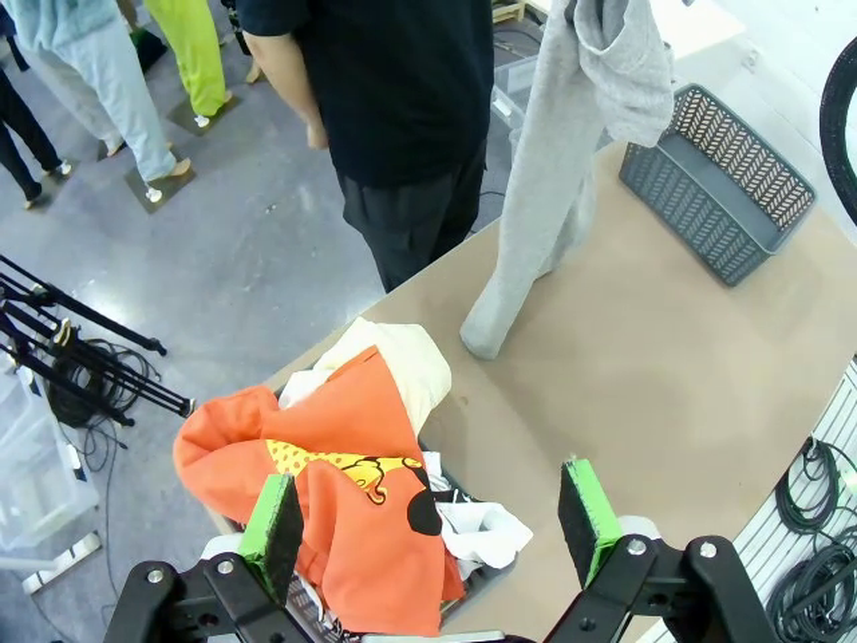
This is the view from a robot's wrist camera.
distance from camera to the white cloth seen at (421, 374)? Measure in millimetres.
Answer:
525
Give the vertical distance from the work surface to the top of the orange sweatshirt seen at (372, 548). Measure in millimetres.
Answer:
204
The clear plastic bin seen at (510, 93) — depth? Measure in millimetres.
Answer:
1998
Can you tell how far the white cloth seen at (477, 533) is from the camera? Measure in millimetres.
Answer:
425
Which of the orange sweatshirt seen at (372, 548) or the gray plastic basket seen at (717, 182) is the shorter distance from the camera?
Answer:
orange sweatshirt
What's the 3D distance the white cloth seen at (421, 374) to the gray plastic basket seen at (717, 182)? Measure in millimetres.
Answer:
661
